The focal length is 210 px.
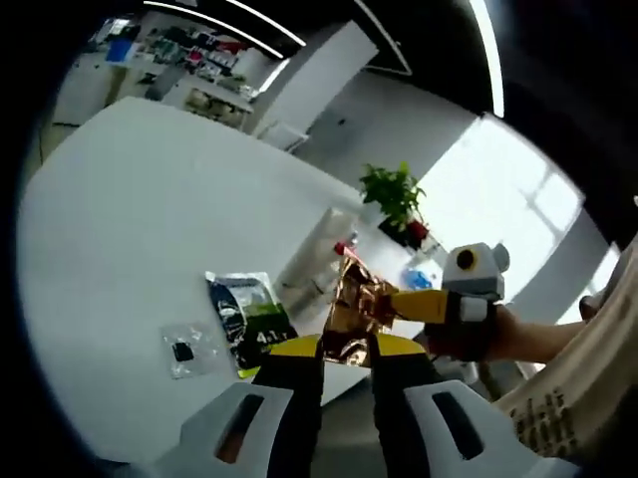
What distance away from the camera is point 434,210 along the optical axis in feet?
7.33

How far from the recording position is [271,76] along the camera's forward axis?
11.873 ft

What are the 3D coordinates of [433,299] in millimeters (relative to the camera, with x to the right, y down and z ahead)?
(69, 40, 143)

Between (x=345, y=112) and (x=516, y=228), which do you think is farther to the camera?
(x=345, y=112)

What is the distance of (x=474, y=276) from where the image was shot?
203mm

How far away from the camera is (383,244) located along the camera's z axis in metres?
1.02

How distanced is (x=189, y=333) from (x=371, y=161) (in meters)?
2.77

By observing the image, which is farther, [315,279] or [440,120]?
[440,120]

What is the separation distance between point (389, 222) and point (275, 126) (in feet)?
2.81

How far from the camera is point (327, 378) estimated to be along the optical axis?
0.27 metres

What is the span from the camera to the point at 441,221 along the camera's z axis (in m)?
2.19

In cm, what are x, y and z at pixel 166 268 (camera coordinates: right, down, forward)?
(-24.1, 3.2, 22.1)

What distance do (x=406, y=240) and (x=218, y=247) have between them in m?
1.15

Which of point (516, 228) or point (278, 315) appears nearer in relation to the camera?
point (278, 315)

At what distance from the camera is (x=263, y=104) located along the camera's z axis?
83.86 inches

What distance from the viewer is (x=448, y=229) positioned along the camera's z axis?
7.031 feet

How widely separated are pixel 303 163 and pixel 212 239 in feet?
3.39

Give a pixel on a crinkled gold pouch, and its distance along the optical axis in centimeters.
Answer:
[351,314], 12.8 centimeters
